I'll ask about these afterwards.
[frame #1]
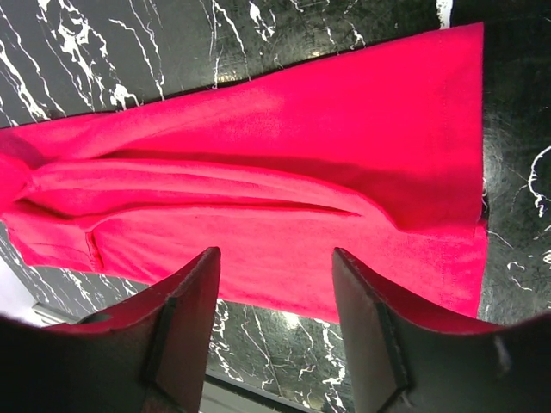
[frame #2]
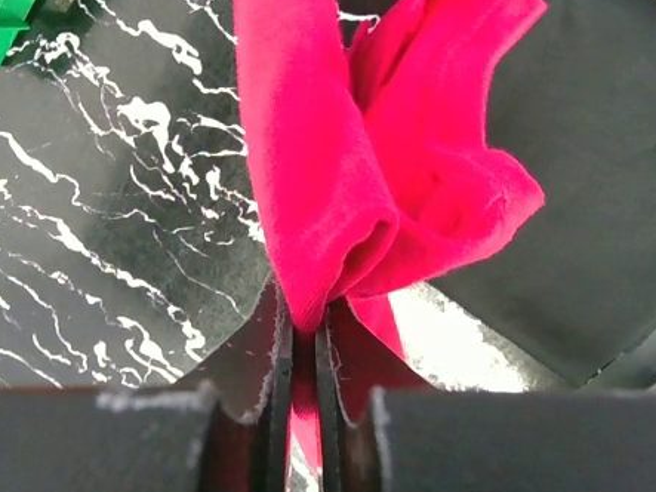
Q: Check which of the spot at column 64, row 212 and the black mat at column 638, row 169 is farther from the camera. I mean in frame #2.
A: the spot at column 64, row 212
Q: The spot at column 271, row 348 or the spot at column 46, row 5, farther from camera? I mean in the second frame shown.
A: the spot at column 46, row 5
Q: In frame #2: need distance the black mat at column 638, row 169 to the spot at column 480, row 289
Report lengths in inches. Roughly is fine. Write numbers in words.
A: five inches
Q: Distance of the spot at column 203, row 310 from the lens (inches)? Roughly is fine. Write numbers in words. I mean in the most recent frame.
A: seventeen inches
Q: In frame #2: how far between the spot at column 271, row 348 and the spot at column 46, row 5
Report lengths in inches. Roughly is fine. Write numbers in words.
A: fifteen inches
